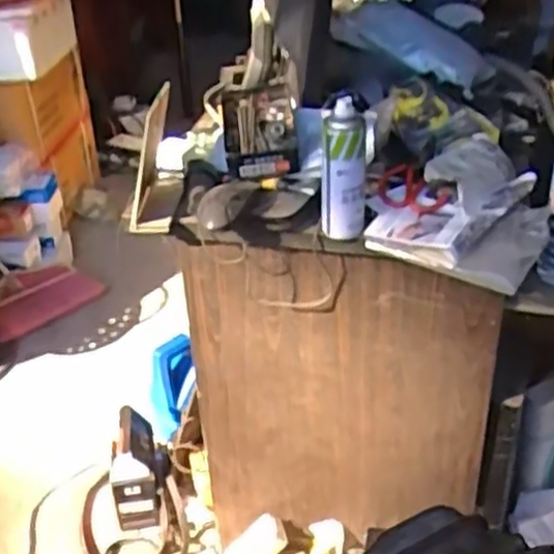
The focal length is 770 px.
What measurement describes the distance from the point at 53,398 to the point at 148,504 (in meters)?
0.568

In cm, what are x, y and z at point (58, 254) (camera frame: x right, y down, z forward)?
(-60.7, -6.3, 214.9)

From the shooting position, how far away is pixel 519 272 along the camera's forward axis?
895 mm

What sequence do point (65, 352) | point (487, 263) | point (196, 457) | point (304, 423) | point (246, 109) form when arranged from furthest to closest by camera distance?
point (65, 352) → point (196, 457) → point (304, 423) → point (246, 109) → point (487, 263)

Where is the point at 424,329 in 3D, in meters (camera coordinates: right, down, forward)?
(0.196, 0.071, 1.033)

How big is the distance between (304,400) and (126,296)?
1.011 m

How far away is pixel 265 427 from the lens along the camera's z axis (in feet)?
4.009

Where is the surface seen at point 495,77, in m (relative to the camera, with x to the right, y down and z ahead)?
(0.363, -0.332, 1.280)

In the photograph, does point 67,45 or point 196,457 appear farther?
point 67,45

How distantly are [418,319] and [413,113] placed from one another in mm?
301

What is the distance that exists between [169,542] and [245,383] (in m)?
0.470

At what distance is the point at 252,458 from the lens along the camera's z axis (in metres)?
1.279

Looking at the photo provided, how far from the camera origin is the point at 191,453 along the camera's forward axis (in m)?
1.442

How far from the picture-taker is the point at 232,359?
1.158 meters

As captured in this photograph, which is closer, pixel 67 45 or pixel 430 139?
pixel 430 139

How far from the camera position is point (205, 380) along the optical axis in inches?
47.55

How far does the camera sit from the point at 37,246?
2097 millimetres

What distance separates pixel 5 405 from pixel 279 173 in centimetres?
120.3

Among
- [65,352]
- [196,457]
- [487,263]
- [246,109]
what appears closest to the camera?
[487,263]

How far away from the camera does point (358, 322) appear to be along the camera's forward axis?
3.477 ft

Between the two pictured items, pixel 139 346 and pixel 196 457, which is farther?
pixel 139 346

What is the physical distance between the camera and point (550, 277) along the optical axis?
1.033 m

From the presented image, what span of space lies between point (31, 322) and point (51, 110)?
1.904ft
